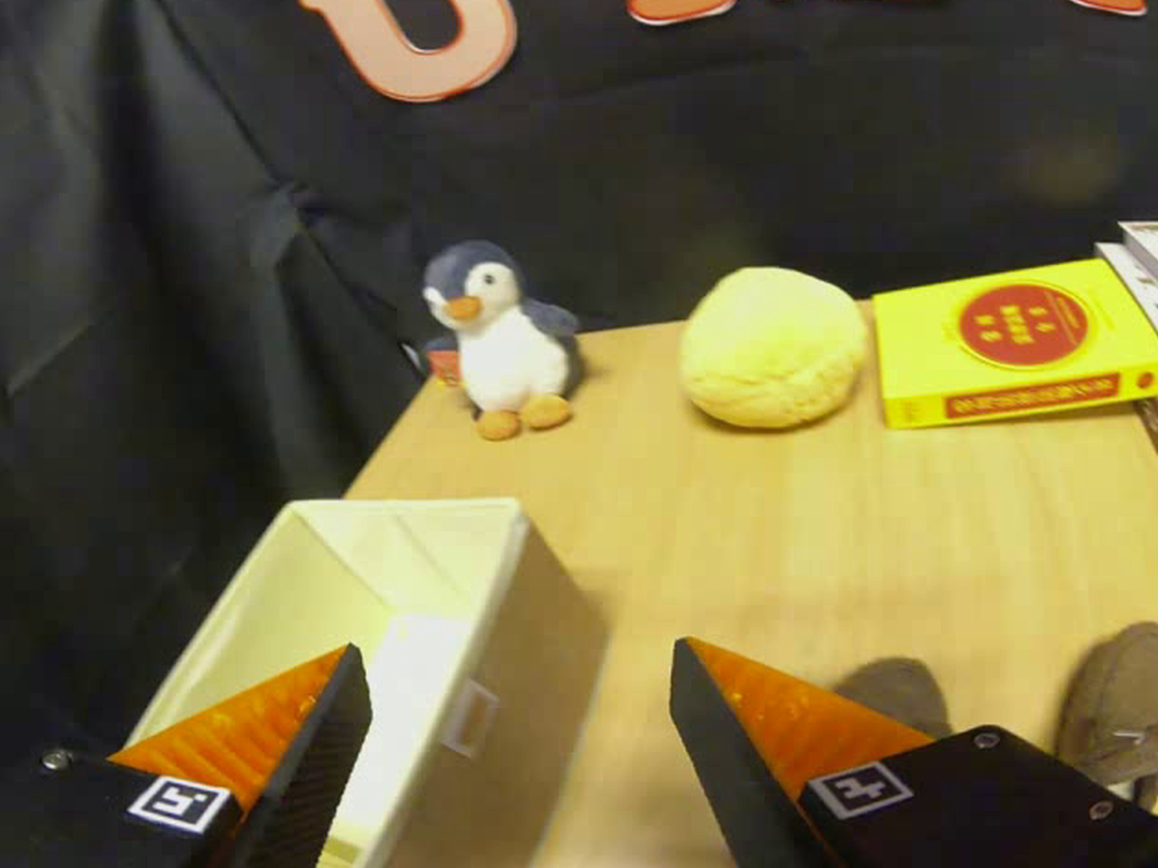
**In pixel coordinates, is x of the yellow book minus x of the penguin plush negative or positive?**
positive

**If the robot clears objects from left to right in the image, which does it pick first, the penguin plush or the yellow book?**
the penguin plush

